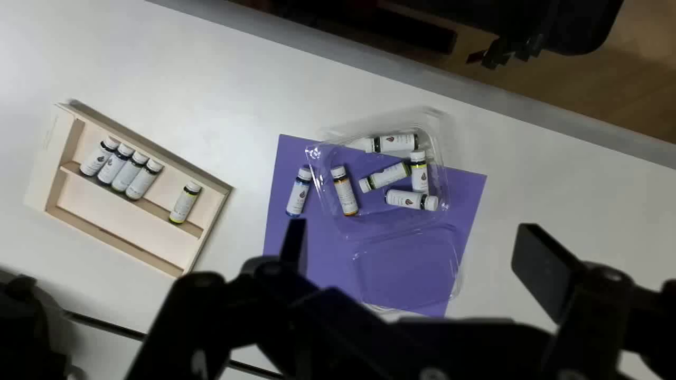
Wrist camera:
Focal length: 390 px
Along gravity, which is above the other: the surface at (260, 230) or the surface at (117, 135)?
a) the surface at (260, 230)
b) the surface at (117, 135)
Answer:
b) the surface at (117, 135)
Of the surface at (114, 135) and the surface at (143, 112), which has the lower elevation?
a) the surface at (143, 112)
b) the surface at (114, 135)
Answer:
a) the surface at (143, 112)
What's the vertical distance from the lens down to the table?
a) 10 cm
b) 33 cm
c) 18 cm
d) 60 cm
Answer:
d) 60 cm
